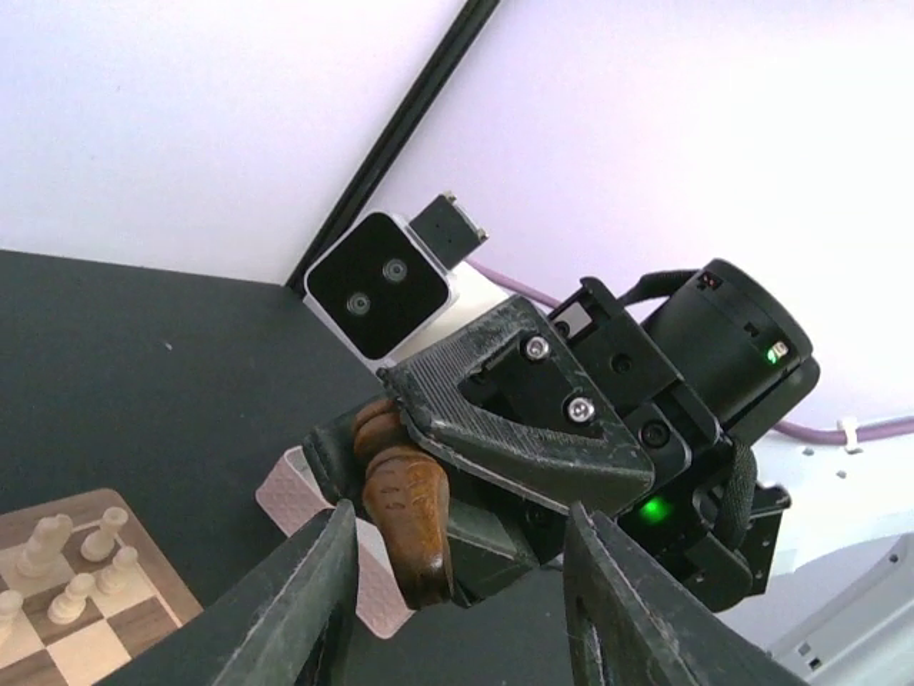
In the photo, the board @ <43, 653> is found to the left of the gripper.
The forward distance from the fingertips along the gripper's axis to the board @ <43, 653> is 109 millimeters.
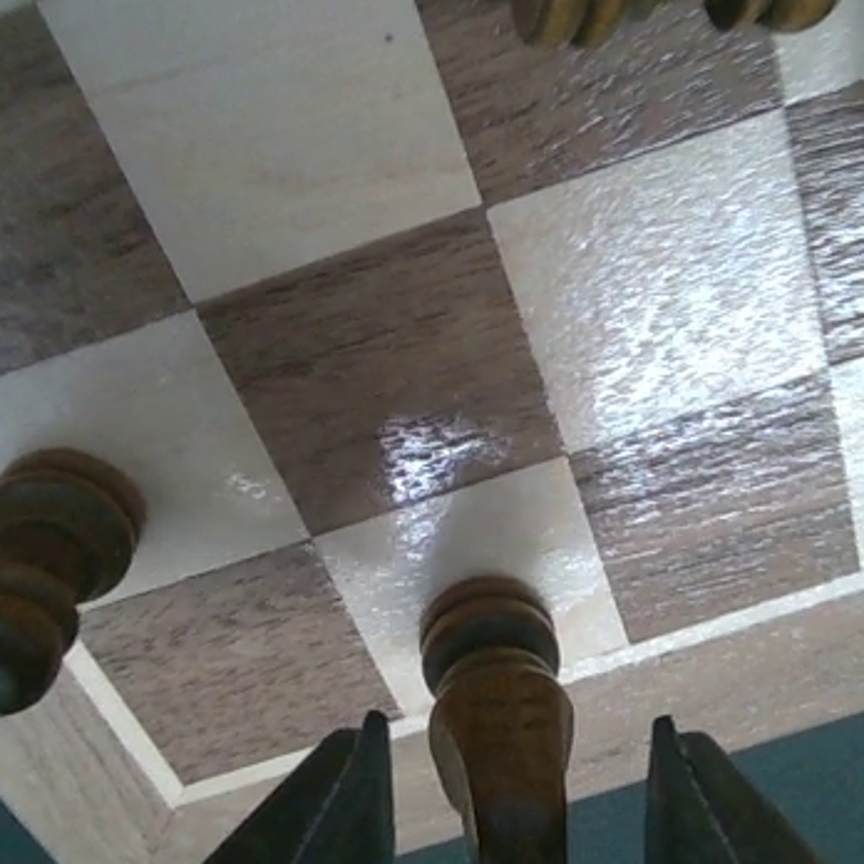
In the photo, the dark brown wooden pawn @ <58, 525> is found to the left of the gripper.
The forward distance from the fingertips along the gripper's axis to the dark brown wooden pawn @ <58, 525> is 9 millimeters.
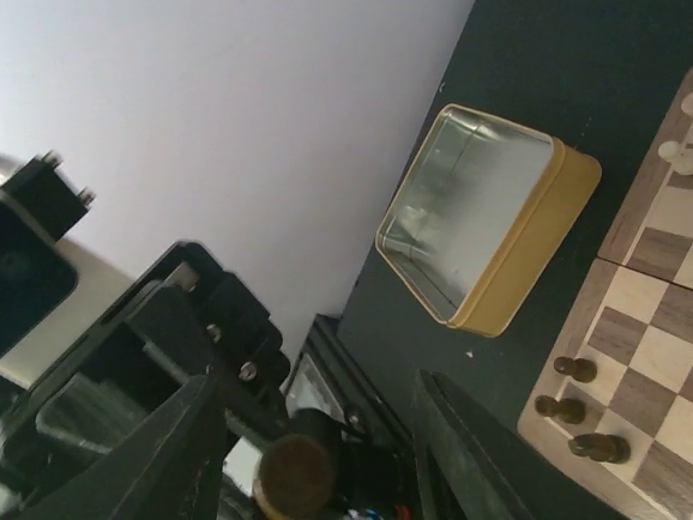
In the photo, the dark brown wooden pawn @ <579, 369> is found to the right of the gripper.
The forward distance from the fingertips along the gripper's axis to the dark brown wooden pawn @ <579, 369> is 171 millimeters.
